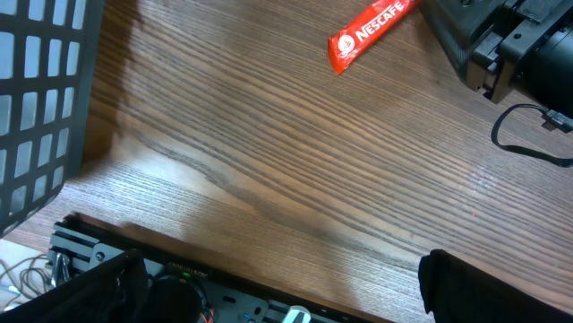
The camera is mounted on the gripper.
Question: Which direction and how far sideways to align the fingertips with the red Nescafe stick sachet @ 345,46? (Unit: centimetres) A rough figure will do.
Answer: 5 cm right

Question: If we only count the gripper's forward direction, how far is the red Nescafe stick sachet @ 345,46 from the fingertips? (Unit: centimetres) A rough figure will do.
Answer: 22 cm

